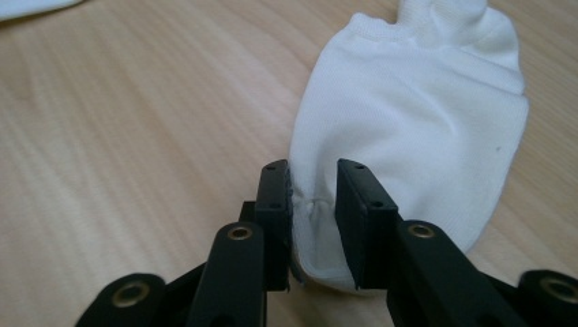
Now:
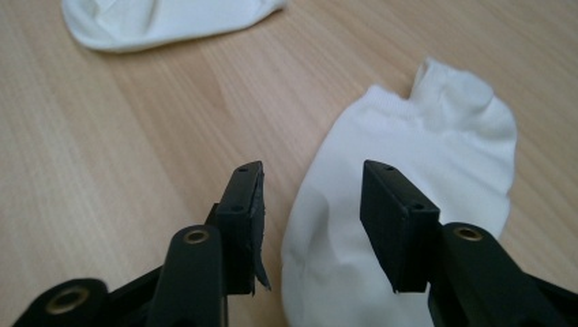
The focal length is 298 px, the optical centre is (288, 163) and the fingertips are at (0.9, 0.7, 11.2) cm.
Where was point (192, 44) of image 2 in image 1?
[4, 28]
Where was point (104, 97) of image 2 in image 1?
out of view
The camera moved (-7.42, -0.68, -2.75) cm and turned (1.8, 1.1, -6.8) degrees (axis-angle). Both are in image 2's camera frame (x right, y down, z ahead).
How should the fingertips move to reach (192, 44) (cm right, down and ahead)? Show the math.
Match in image 1: (4, 28)
Lens distortion: small
Corrected for the turn = (4, 28) rotated by (-1.8, -1.1, 6.8) degrees = (15, 4)
Parallax in x = 15 - 192 = -177 px
Pixels from centre = 15 - 288 = -273 px
Depth = (focal length * move right - pixels from centre * move ahead) / parallax = (298 * (-7.42) - (-273) * (-2.75)) / (-177) = (-2211.16 - 750.75) / (-177) = -2961.91 / (-177) = 16.7 cm
Right of the camera = (x - centre x) * depth / focal length = (192 - 288) * 16.7 / 298 = -5.4 cm
Down from the camera = (y - centre y) * depth / focal length = (44 - 163) * 16.7 / 298 = -6.7 cm
From the fingertips = (right, down, depth) - fingertips = (-5.4, -6.7, 16.7) - (0.9, 0.7, 11.2) = (-6.3, -7.4, 5.5) cm
Would closing now pinch that exact spot? no
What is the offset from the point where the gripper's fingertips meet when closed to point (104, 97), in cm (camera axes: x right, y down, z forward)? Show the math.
Match in image 1: out of view, so can't triangulate
Depth ~ 14.3 cm
Right of the camera = (x - centre x) * depth / focal length = (104 - 288) * 14.3 / 298 = -8.8 cm
Down from the camera = (y - centre y) * depth / focal length = (97 - 163) * 14.3 / 298 = -3.2 cm
From the fingertips = (right, down, depth) - fingertips = (-8.8, -3.2, 14.3) - (0.9, 0.7, 11.2) = (-9.7, -3.9, 3.1) cm
Would closing now pinch that exact spot? no
